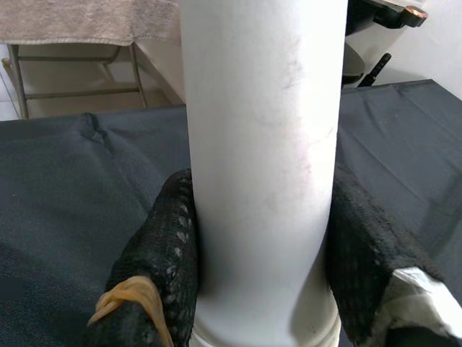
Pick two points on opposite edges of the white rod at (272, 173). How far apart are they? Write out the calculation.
Real size ≈ 3.2 cm
Opposite edges: (193, 173), (332, 173)
Size in the image = 332 - 193 = 139 px
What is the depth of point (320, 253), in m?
0.07
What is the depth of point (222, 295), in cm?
7.3
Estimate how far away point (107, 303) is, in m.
0.05
